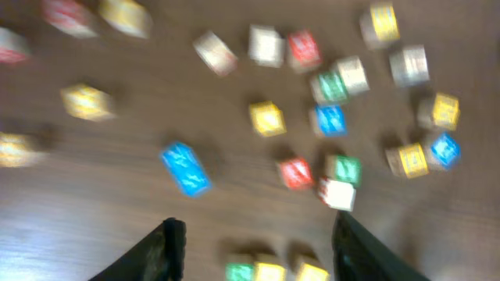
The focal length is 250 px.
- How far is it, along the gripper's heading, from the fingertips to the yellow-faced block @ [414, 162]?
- 21.5 cm
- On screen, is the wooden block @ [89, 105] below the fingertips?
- no
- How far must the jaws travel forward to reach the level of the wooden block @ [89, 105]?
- 23.1 cm
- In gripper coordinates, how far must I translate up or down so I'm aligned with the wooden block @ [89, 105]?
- down: 2.7 cm
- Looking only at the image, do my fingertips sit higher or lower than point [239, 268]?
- higher
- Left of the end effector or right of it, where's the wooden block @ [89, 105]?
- left
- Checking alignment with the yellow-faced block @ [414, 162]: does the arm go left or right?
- right
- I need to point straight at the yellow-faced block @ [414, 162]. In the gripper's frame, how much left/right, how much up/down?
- right: 21.6 cm, then down: 9.9 cm
